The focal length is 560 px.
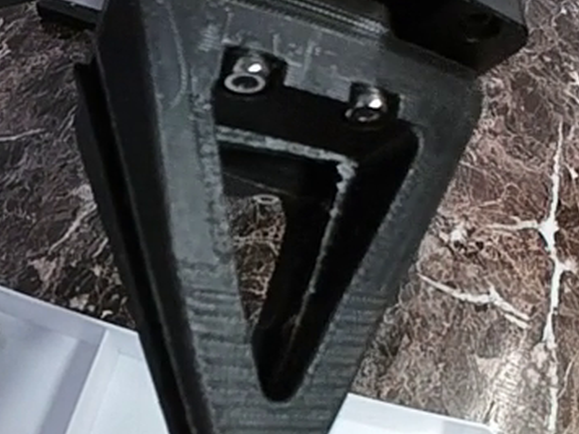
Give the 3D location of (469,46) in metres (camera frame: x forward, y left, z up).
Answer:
(0.092, -0.032, 0.029)

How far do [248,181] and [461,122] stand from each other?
4.1 cm

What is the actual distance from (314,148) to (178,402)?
0.158ft

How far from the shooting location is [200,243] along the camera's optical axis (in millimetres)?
78

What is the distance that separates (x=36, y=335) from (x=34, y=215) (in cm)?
7.4

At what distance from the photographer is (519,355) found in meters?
0.287

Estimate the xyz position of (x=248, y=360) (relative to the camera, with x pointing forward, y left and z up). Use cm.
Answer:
(8.1, 0.6, -2.1)

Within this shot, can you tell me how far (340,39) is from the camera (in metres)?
0.086

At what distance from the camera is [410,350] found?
282 millimetres

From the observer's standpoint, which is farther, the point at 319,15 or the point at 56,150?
the point at 56,150

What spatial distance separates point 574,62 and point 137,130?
45.2cm

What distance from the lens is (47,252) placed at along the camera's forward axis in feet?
0.928

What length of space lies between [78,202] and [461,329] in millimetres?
224

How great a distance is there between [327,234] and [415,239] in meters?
0.015

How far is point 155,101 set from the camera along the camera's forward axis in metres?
0.074

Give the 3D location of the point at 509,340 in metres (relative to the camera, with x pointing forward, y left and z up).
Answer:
(0.291, -0.124, -0.067)

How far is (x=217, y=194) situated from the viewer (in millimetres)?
78

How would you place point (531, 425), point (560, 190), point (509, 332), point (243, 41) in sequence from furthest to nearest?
point (560, 190) > point (509, 332) > point (531, 425) > point (243, 41)

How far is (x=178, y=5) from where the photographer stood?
2.91 inches

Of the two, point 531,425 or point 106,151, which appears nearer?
point 106,151

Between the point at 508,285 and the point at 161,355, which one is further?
the point at 508,285

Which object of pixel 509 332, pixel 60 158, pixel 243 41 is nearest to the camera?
pixel 243 41

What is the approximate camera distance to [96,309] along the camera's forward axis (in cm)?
27.1
